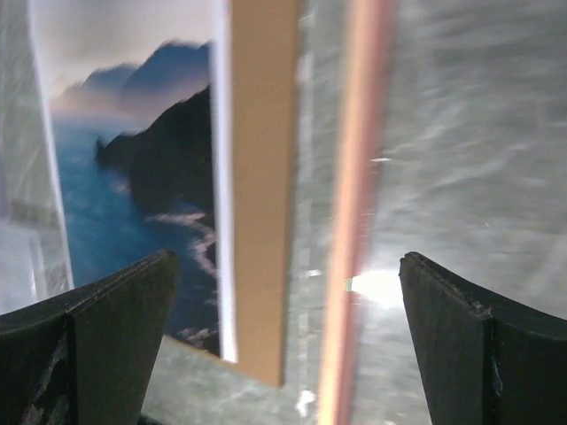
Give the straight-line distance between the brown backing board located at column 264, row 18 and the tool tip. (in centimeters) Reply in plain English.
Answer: That's about 22.6cm.
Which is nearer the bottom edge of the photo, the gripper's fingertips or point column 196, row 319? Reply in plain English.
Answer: Point column 196, row 319 is closer to the bottom edge than the gripper's fingertips.
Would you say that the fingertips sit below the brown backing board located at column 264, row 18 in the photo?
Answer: Yes.
